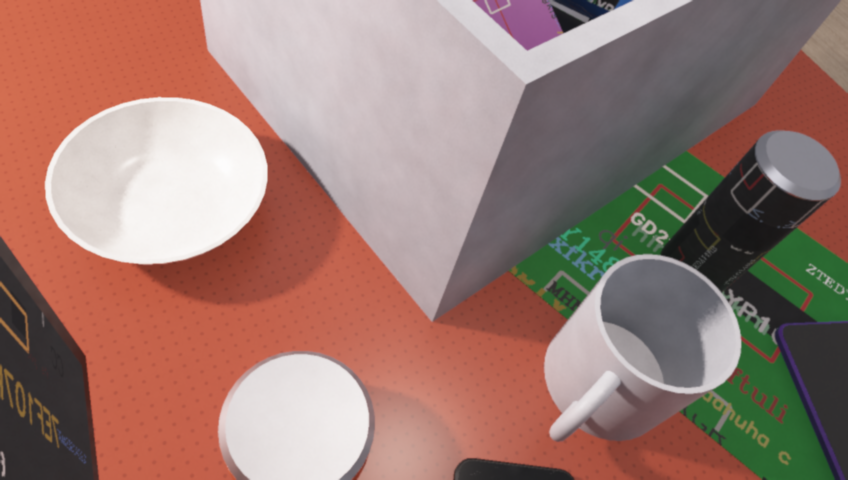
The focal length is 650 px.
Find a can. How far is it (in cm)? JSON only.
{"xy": [297, 420], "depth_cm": 35.7}
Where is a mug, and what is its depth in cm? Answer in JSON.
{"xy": [652, 336], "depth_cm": 44.2}
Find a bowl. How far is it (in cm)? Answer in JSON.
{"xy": [156, 180], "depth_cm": 46.2}
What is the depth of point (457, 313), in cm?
44.8
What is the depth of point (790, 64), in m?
0.66
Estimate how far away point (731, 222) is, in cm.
41.5
